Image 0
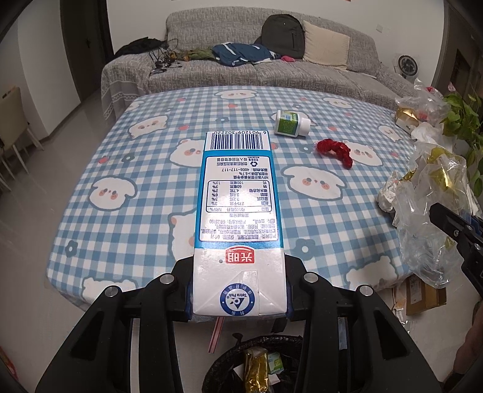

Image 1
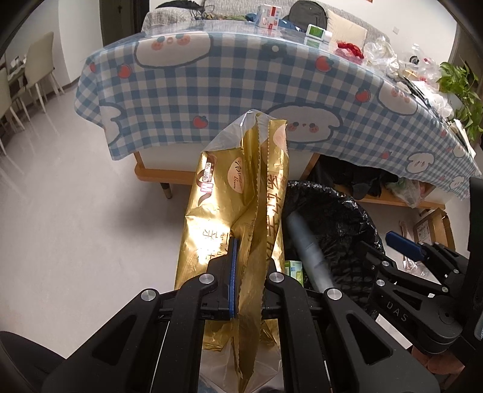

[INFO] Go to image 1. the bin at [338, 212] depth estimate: 12.1 inches
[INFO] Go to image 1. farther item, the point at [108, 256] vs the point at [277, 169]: the point at [108, 256]
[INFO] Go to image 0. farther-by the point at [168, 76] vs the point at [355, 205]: 22.2 inches
